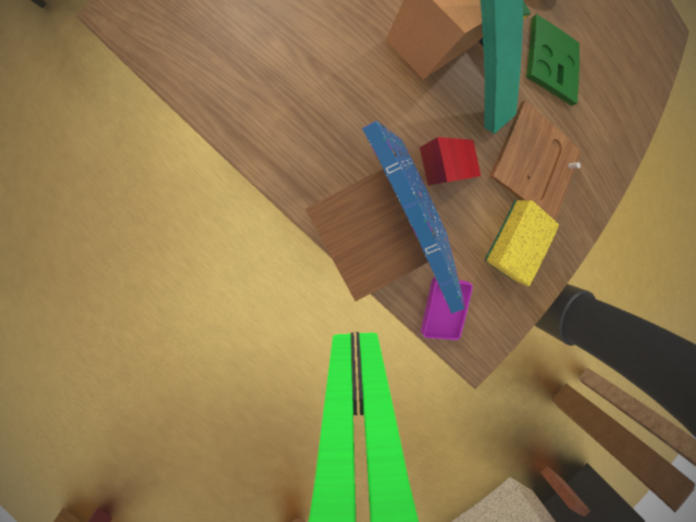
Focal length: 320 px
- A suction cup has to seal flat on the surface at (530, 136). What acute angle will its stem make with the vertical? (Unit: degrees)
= 0
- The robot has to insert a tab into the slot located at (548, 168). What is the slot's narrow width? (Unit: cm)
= 2
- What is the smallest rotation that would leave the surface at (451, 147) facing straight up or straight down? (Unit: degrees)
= 39
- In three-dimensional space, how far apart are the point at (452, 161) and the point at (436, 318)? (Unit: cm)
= 19
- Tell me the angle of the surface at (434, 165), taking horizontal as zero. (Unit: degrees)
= 90
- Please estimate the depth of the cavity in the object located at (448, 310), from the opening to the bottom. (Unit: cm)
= 1
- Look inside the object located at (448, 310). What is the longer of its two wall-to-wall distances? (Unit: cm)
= 7
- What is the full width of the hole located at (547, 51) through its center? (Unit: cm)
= 2
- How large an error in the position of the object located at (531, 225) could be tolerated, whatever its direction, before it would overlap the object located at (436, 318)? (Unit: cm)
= 4
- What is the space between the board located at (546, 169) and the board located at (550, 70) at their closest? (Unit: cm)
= 4
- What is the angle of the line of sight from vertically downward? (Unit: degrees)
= 11
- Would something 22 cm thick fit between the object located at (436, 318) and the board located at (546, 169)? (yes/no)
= no
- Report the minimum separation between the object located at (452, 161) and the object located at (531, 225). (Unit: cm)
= 6
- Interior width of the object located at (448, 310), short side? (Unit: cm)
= 5
